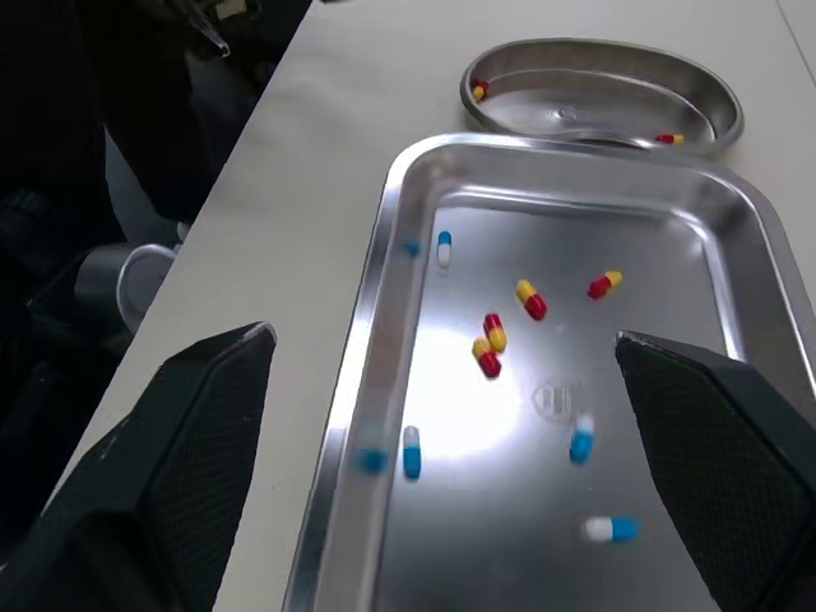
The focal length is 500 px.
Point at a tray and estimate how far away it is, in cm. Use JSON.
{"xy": [574, 89], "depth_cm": 35.8}
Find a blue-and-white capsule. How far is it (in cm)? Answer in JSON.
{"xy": [584, 427], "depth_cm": 22.3}
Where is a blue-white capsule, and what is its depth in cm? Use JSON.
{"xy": [602, 528], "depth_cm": 20.0}
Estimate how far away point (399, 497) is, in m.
0.207
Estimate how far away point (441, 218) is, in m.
0.287
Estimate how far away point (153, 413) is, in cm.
6.5
